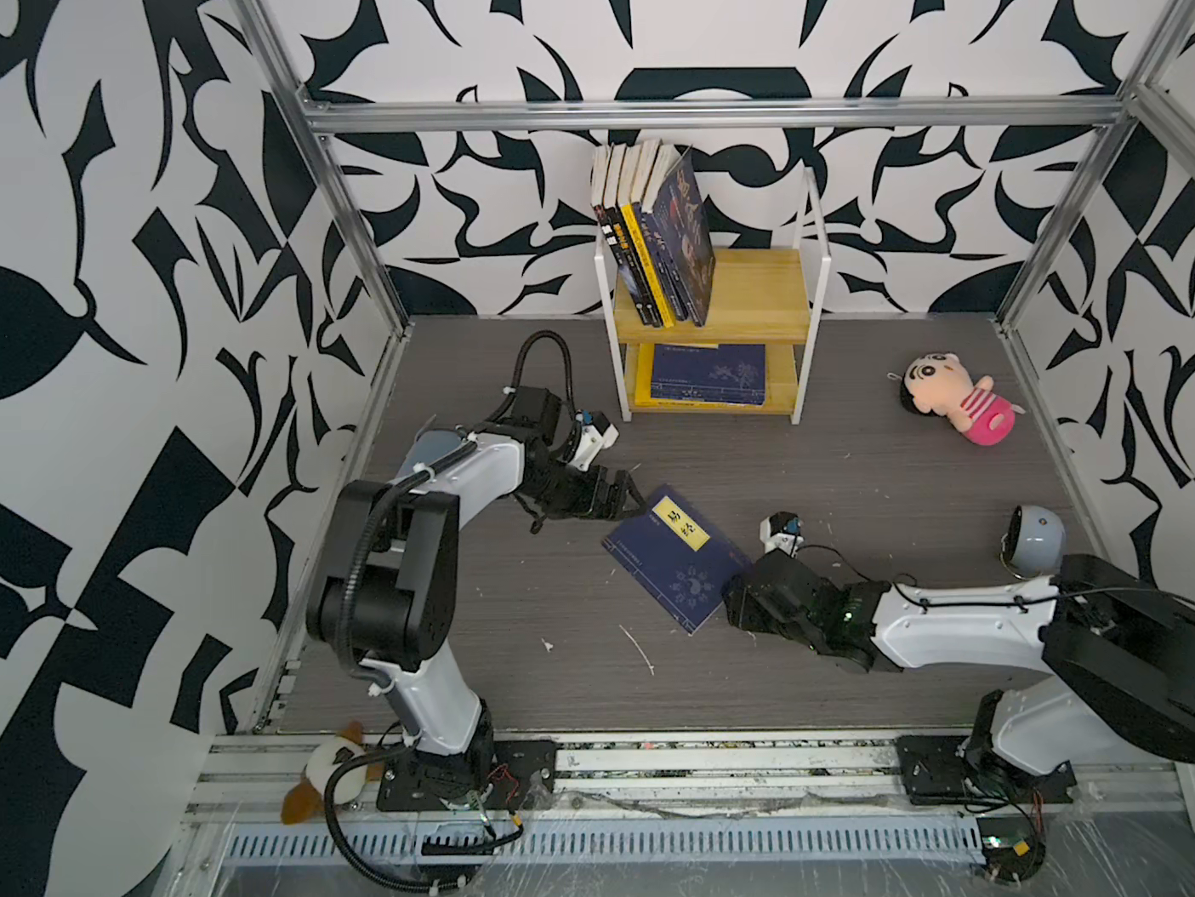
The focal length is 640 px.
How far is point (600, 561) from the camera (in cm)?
92.7
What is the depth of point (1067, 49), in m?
0.91
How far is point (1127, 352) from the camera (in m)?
0.97
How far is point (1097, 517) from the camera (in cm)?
103.6
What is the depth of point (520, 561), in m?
0.93
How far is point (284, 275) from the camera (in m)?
0.93
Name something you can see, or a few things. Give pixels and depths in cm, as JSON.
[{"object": "black deer antler book", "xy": [637, 271], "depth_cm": 85.9}, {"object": "black book standing on shelf", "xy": [604, 214], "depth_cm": 79.8}]
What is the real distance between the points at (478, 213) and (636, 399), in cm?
42.7
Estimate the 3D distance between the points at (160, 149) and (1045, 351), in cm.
135.3
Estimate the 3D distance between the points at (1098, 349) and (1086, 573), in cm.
68.6
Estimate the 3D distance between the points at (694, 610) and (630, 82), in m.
0.75
